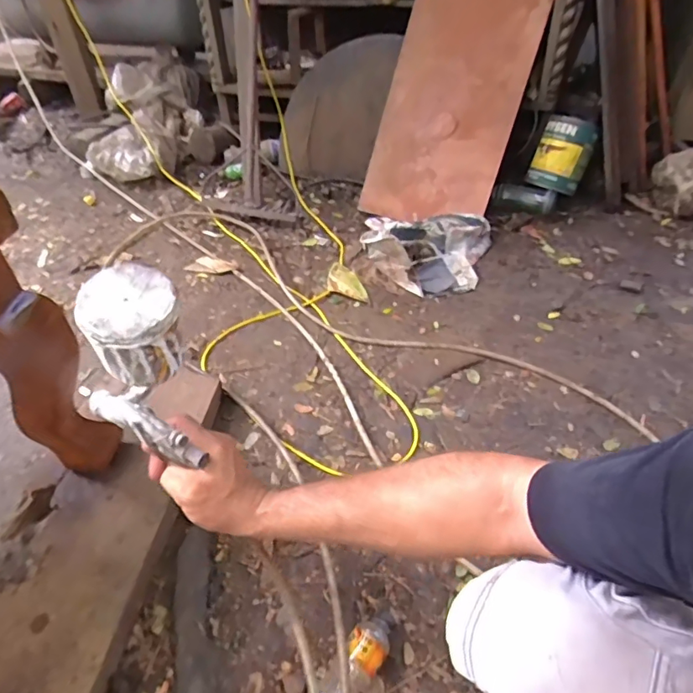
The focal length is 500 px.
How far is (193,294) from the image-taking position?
1.385 metres

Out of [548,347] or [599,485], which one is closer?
[599,485]

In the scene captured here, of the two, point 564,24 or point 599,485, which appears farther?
point 564,24

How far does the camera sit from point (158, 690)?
70.5 centimetres

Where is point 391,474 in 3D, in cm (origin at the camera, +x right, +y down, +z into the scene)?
(4.2, 12.1, 47.3)

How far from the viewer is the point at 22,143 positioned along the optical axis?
87.40 inches

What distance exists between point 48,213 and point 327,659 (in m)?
1.704

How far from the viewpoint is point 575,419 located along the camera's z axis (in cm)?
105.9

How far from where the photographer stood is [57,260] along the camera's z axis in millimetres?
1535

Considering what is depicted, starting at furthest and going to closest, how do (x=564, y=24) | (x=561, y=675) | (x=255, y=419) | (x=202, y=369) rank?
(x=564, y=24), (x=202, y=369), (x=255, y=419), (x=561, y=675)

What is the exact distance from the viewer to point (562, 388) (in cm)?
111.2

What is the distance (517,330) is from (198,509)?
0.997 m

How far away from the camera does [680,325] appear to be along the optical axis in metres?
1.249

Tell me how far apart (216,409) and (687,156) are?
1578 mm

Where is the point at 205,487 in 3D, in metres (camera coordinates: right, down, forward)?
(-0.128, 0.128, 0.455)

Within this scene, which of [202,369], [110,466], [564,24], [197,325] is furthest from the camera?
[564,24]

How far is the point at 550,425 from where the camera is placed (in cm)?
103.7

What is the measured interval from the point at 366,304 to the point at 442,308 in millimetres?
203

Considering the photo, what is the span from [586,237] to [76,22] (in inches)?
82.25

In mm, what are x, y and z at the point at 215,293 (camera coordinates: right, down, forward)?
(-361, -147, 1377)

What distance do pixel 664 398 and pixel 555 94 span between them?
109.1 cm

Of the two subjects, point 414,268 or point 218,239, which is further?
point 218,239

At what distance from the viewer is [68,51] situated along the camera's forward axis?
2.068 meters
